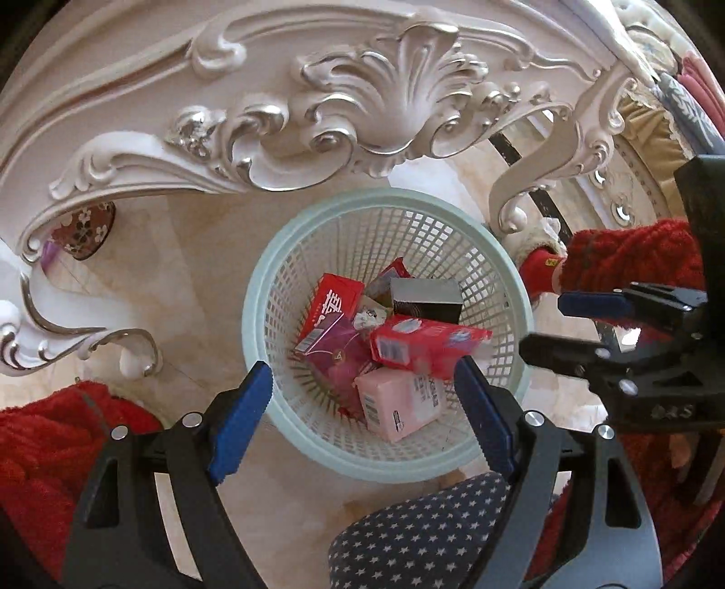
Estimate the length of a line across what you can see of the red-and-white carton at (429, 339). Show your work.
Actual size ~ 5.1 cm
Opposite edges: (424, 375), (433, 320)
Size in the image = sqrt((433 - 424)**2 + (375 - 320)**2) = 56 px
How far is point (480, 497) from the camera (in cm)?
22.3
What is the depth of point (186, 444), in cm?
5.7
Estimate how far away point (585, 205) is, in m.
0.664
